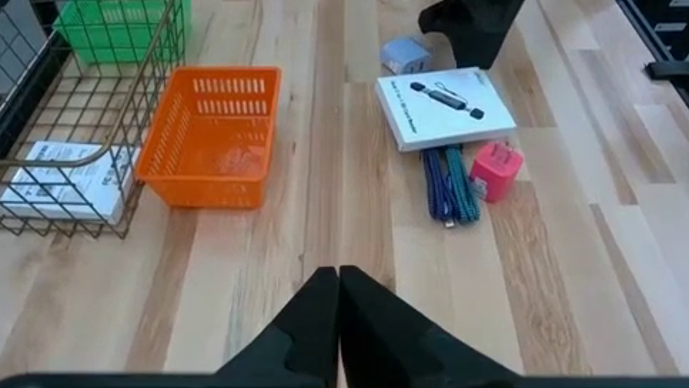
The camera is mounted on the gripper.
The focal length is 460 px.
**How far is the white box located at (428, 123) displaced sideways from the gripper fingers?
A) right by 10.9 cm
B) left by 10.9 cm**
A

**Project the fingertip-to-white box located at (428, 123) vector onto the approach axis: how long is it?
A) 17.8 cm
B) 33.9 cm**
B

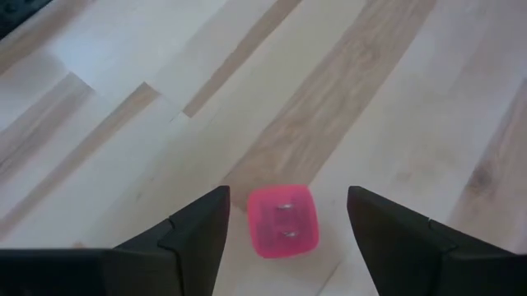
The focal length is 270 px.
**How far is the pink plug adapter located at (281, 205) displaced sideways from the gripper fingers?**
Left by 0.2 cm

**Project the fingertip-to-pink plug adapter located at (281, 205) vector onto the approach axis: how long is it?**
1.8 cm

